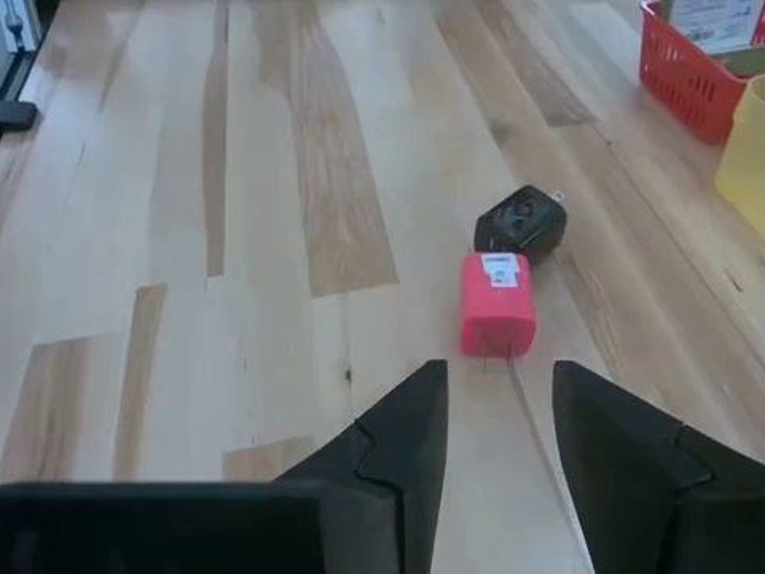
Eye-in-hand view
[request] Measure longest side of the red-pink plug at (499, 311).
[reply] Approx. 0.048 meters.
